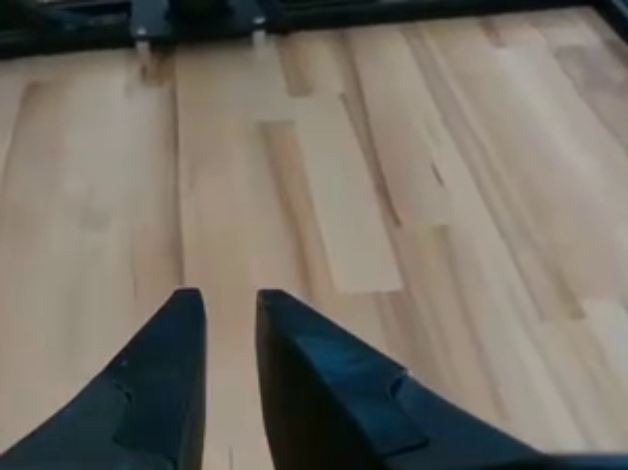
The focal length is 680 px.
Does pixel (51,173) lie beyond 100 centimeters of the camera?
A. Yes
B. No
B
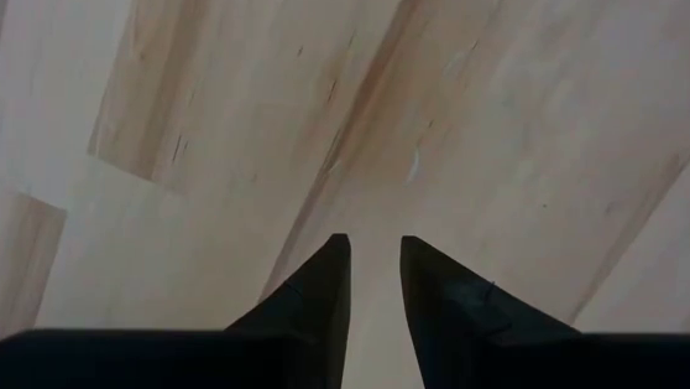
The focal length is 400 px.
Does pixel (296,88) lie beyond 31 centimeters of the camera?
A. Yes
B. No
B
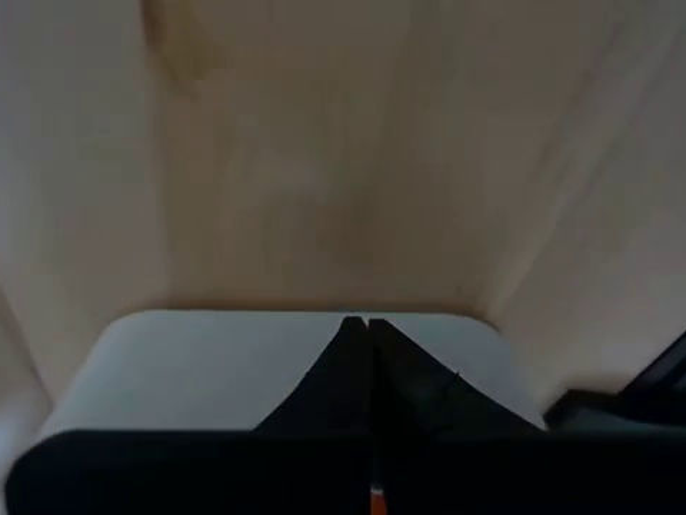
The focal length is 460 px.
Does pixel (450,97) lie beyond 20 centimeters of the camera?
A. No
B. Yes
A
